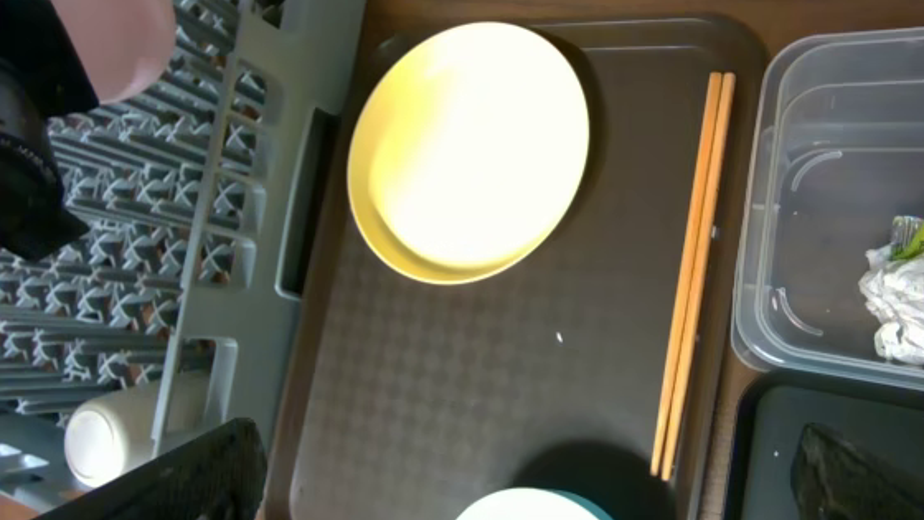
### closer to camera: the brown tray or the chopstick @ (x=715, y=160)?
chopstick

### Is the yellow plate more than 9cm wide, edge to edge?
Yes.

